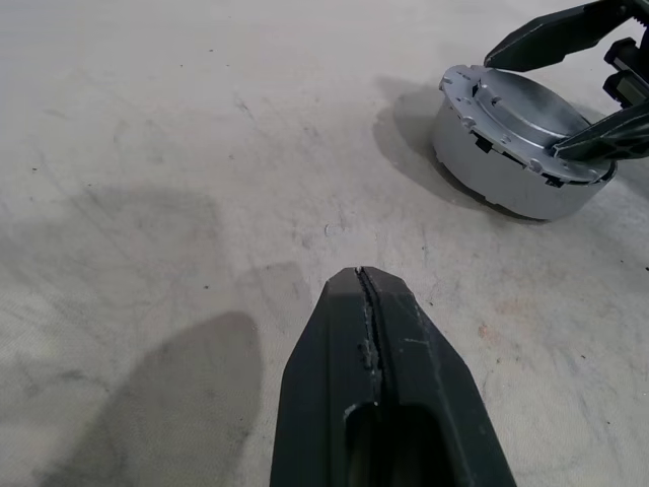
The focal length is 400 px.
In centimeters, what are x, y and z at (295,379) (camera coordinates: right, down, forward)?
(-0.5, 2.2, 6.3)

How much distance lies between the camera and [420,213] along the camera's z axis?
0.593 ft

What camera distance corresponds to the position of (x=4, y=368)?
4.03 inches

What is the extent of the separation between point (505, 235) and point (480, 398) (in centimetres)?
14.1

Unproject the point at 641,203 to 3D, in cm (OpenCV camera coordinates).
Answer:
(19.3, -2.5, 23.8)

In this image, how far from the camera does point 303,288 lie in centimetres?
14.0

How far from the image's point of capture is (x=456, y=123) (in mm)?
190

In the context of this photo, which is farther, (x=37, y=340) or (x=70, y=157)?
(x=70, y=157)

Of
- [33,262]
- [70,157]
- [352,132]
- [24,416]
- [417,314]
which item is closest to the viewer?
[417,314]

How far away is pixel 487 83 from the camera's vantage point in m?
0.200

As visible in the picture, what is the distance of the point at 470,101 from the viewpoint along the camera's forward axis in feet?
0.642

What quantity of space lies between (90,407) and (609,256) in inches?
9.04

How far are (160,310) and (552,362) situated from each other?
0.456 ft

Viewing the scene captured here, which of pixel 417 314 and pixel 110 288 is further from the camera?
pixel 110 288

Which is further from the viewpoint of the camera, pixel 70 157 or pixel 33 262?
pixel 70 157

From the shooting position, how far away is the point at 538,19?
22.2cm

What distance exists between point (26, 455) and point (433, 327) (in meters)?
0.098

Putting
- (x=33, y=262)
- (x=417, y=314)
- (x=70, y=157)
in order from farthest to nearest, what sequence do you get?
(x=70, y=157), (x=33, y=262), (x=417, y=314)

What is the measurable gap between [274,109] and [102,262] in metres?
0.116

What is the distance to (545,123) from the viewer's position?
0.189 meters

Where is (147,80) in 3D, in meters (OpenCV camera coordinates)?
(-0.087, -0.081, 0.195)

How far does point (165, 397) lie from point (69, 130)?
4.80 inches

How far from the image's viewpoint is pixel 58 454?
0.306ft
